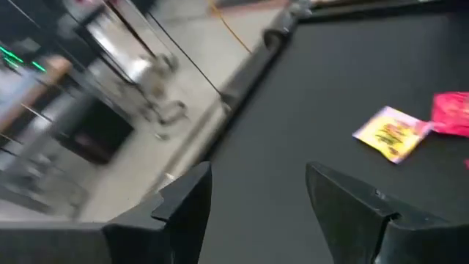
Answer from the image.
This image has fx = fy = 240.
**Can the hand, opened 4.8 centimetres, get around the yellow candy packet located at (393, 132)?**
no

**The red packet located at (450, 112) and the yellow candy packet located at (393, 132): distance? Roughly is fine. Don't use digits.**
eight centimetres

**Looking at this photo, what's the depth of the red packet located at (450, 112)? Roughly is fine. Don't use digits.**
thirty-five centimetres

